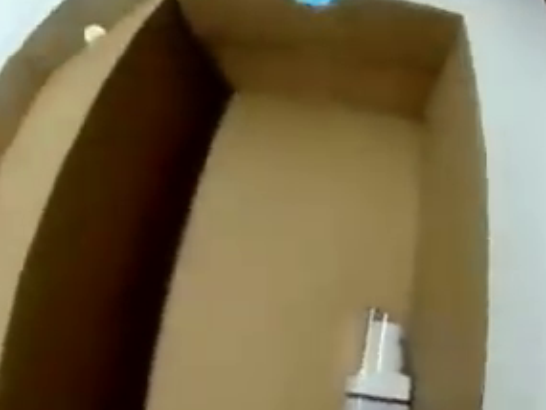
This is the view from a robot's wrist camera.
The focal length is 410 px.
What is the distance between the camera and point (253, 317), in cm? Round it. Around 20 cm.
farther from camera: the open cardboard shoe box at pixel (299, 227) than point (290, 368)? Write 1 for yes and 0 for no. 1
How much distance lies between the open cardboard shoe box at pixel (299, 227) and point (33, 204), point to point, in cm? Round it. Around 13 cm.
